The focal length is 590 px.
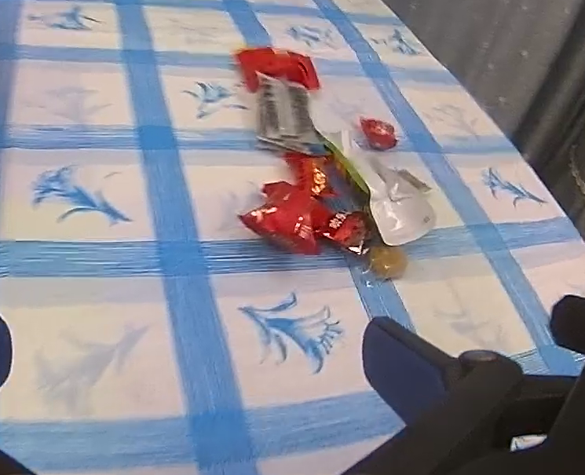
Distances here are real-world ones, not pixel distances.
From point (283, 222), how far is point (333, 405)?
108 mm

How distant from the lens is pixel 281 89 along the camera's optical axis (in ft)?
1.477

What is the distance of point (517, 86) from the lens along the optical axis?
1.269m

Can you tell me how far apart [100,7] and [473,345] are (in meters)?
0.433

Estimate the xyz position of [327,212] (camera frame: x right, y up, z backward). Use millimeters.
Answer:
(23, 16, -382)

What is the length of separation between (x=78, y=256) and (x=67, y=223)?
2.6 centimetres

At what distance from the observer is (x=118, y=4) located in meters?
0.516

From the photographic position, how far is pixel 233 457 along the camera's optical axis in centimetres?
26.0

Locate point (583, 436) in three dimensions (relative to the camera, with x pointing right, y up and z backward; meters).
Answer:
(0.042, -0.028, -0.072)

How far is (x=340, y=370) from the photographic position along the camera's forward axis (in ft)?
1.022

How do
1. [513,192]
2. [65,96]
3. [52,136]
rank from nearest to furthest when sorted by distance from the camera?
[52,136]
[65,96]
[513,192]

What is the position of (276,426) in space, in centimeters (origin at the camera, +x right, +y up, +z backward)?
(-0.6, -9.3, -27.8)

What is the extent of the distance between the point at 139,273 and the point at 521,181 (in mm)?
348

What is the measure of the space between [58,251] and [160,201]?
0.076 meters

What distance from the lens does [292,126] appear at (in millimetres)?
423

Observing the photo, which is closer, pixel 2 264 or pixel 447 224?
pixel 2 264

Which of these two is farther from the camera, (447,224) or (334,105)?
(334,105)

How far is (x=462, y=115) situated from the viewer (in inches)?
21.61

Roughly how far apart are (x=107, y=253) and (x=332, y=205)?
6.03 inches

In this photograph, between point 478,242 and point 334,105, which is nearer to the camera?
point 478,242

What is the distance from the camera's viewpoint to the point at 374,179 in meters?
0.394

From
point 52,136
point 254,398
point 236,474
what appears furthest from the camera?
point 52,136

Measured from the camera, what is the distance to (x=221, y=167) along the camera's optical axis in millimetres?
399
